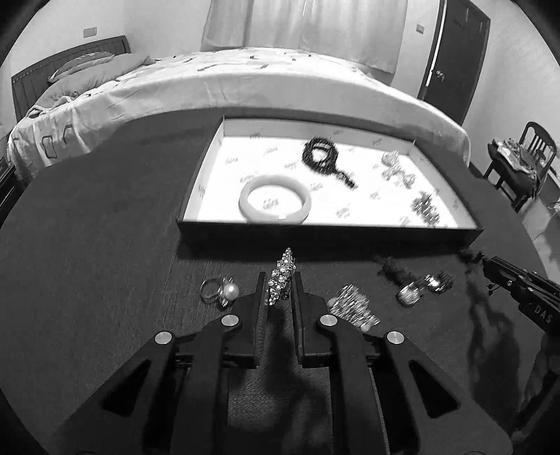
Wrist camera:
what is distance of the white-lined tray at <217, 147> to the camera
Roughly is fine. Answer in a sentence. The distance between the lens and the white-lined tray at <217, 147> is 26 cm.
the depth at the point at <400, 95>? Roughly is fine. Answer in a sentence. The z-distance from the camera to the point at <400, 95> is 48 cm.
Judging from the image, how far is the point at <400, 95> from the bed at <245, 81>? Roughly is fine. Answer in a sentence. The 3D distance between the point at <400, 95> and the bed at <245, 81> comes to 45 cm.
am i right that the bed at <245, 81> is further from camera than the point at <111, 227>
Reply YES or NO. YES
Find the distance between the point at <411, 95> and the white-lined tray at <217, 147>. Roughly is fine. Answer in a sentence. The distance from the point at <411, 95> to the white-lined tray at <217, 147> is 227 cm.
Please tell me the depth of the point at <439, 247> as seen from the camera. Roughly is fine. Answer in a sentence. Seen from the camera, the point at <439, 247> lies at a depth of 19 cm.
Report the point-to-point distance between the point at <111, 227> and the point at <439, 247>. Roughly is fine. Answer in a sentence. The distance separating the point at <111, 227> and the point at <439, 247> is roughly 35 cm.
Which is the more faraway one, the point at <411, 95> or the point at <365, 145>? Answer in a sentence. Between the point at <411, 95> and the point at <365, 145>, the one lying at greater depth is the point at <411, 95>.
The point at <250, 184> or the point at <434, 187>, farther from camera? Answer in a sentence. Between the point at <250, 184> and the point at <434, 187>, the more distant from the lens is the point at <434, 187>.
